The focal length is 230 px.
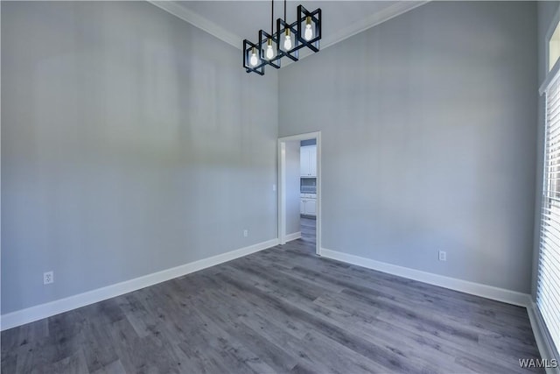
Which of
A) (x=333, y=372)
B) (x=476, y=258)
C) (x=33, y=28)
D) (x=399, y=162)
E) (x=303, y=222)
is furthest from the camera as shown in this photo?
(x=303, y=222)

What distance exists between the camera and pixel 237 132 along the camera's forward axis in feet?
13.3

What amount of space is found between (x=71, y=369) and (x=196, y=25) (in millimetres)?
4156

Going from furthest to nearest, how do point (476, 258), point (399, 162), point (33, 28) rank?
point (399, 162), point (476, 258), point (33, 28)

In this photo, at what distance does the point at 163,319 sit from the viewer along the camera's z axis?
7.49 ft

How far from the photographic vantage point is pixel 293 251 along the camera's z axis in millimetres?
4348

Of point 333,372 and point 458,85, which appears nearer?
point 333,372

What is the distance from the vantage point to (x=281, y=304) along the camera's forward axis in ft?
8.35

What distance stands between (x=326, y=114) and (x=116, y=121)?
3.10 metres

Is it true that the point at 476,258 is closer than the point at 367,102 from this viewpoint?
Yes

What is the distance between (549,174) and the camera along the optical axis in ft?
6.61

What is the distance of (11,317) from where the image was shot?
2.14 m

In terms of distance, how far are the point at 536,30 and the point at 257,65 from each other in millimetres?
2880

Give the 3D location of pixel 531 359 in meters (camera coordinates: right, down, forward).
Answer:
(1.92, 1.31, 1.74)

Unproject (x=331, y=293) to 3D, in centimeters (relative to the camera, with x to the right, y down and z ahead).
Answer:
(62, 130, 278)

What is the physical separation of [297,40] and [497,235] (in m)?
3.01

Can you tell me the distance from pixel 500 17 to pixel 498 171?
5.49 ft

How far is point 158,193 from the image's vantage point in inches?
122

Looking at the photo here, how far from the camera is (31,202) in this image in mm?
2230

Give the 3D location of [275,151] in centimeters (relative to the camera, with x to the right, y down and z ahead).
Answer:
(-10, -75, 475)

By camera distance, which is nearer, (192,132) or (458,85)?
(458,85)

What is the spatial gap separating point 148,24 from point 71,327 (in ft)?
11.6

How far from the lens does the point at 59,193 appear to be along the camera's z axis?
238 centimetres
